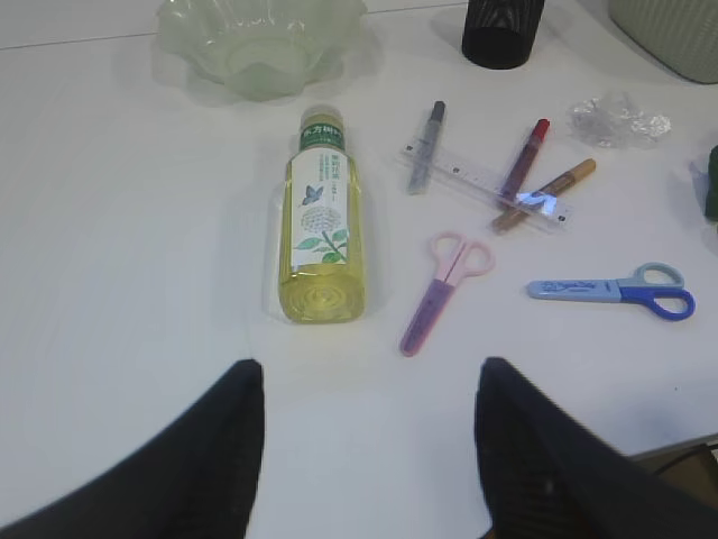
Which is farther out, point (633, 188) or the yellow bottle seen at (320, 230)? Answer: point (633, 188)
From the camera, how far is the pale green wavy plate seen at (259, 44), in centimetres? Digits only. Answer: 63.2
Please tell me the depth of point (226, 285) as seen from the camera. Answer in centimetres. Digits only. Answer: 43.3
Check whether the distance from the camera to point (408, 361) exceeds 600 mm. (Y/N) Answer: N
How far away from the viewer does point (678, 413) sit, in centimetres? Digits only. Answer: 37.0
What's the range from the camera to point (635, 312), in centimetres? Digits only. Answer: 41.9
